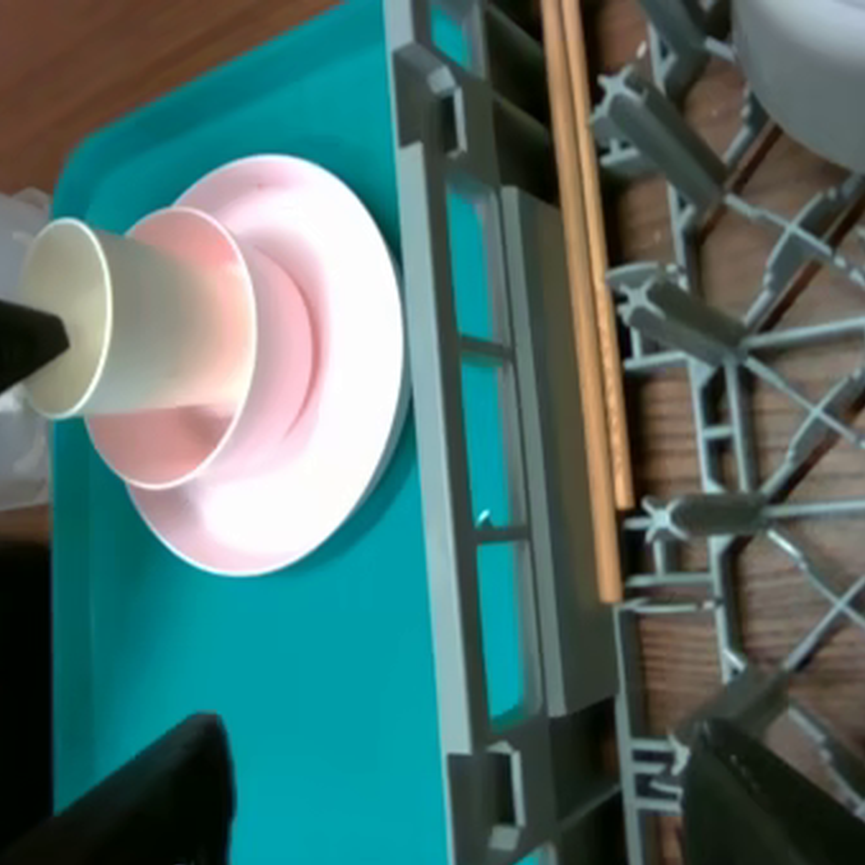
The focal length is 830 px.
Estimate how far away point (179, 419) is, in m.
0.390
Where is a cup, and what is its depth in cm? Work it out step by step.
Location: (151, 307)
Opposite edges: (63, 318), (252, 309)
Size in pixels = sqrt((252 - 63)^2 + (318 - 309)^2) = 189 px
Physical size ≈ 7.4 cm
Distance = focal length * physical size / size in pixels = 830 * 7.4 / 189 = 32.5 cm
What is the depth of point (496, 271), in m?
0.250
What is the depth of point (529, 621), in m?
0.240
